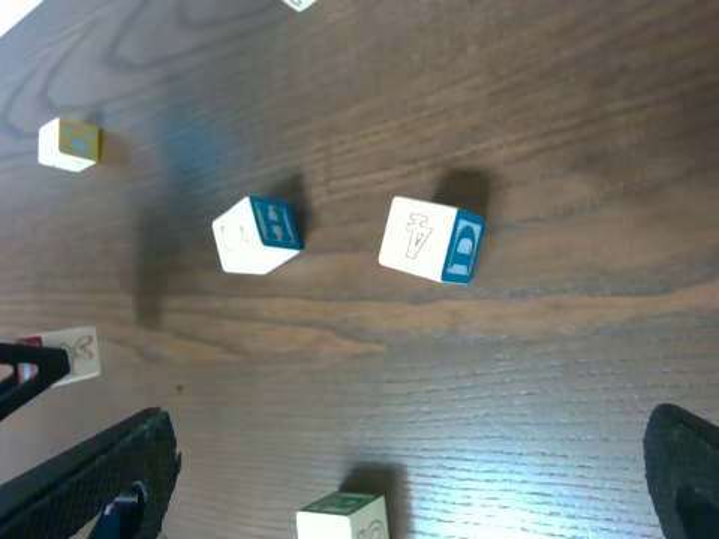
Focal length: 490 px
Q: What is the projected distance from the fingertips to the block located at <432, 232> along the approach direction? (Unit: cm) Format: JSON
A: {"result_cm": 10.8}
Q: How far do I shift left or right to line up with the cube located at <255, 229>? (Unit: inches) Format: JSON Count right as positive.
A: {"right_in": -2.9}
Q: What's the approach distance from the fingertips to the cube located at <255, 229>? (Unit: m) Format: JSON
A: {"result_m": 0.156}
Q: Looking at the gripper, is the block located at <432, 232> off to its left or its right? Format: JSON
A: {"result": "right"}
